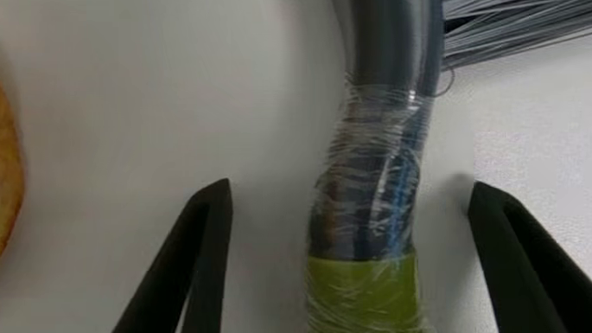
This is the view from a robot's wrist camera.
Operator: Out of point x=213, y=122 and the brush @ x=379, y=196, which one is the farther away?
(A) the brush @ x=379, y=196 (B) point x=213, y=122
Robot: B
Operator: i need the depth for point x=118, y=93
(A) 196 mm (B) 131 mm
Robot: B
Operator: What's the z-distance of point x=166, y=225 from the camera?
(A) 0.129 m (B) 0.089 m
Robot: A
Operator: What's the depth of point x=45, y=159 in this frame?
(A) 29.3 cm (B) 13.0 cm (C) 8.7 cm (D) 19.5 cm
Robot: B
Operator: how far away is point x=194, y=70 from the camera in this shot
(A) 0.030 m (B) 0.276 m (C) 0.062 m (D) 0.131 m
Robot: D
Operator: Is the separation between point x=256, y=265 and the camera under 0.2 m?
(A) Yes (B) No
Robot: A
